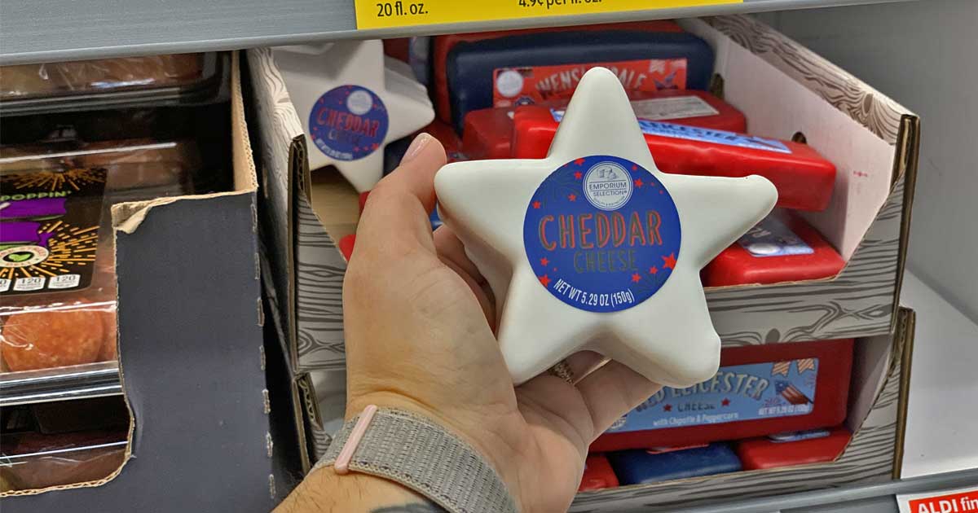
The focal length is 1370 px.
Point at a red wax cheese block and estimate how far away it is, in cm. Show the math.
Pixel: (706, 156)
Opposite edges: (515, 124), (832, 177)
Size in pixels = √((832 − 515)² + (177 − 124)²) = 321 px
Physical size ≈ 12.3 cm
Distance = focal length × physical size / size in pixels = 1370 × 12.3 / 321 = 52.5 cm
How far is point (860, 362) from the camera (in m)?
0.550
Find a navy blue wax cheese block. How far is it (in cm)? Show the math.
Pixel: (562, 50)
Opposite edges: (445, 72), (707, 44)
Size in pixels = √((707 − 445)² + (72 − 44)²) = 263 px
Physical size ≈ 11.8 cm
Distance = focal length × physical size / size in pixels = 1370 × 11.8 / 263 = 61.5 cm
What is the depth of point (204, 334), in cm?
46.8
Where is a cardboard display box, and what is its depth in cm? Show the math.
Pixel: (737, 309)
Opposite edges: (267, 246), (913, 177)
Size in pixels = √((913 − 267)² + (246 − 177)²) = 650 px
Physical size ≈ 24.1 cm
Distance = focal length × physical size / size in pixels = 1370 × 24.1 / 650 = 50.8 cm
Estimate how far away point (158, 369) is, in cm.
46.8
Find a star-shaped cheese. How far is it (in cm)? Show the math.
Pixel: (600, 244)
Opposite edges: (447, 165), (717, 335)
Size in pixels = √((717 − 447)² + (335 − 165)²) = 319 px
Physical size ≈ 10.6 cm
Distance = focal length × physical size / size in pixels = 1370 × 10.6 / 319 = 45.5 cm
